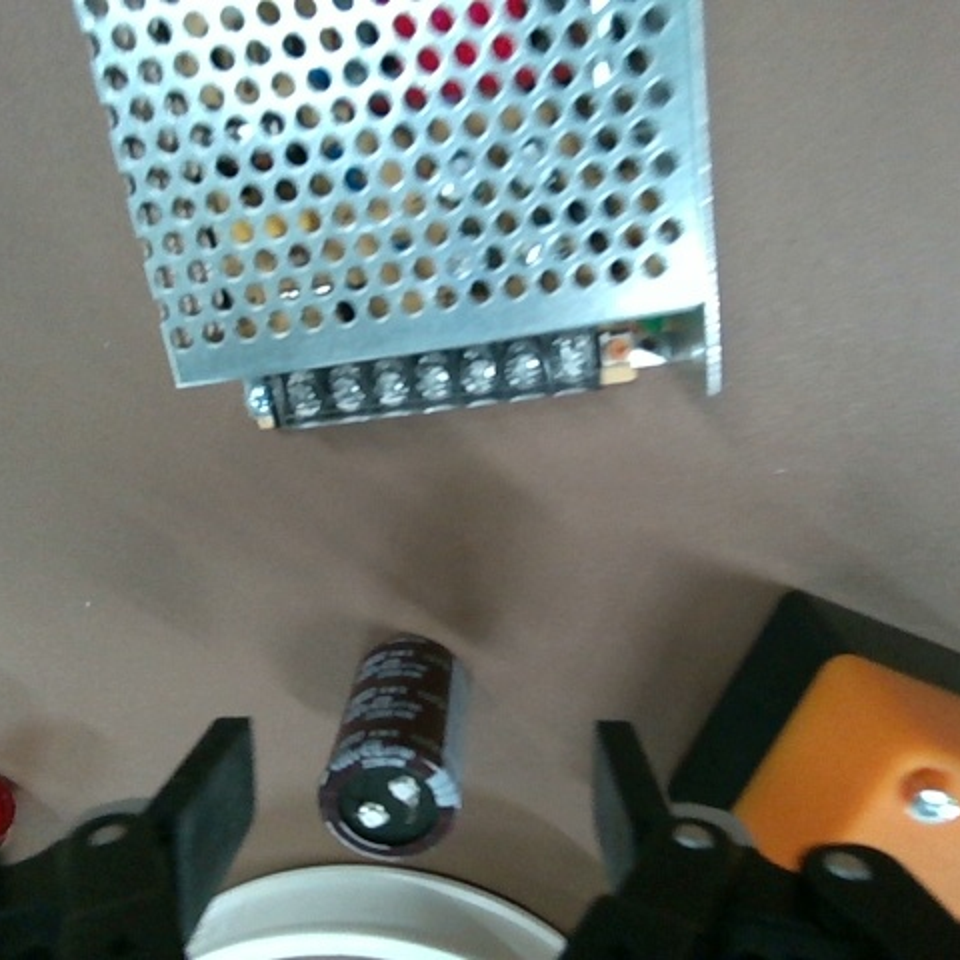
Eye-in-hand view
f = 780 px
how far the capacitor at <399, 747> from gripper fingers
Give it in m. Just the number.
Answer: 0.015
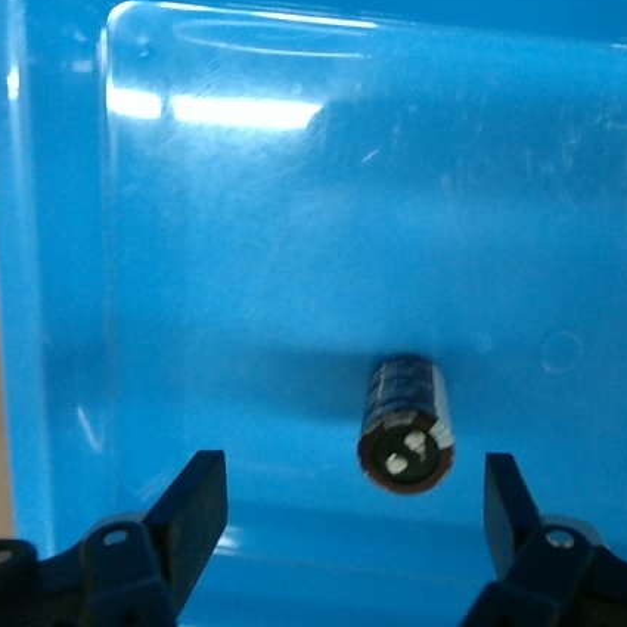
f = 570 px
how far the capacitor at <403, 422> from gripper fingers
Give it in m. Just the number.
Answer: 0.026
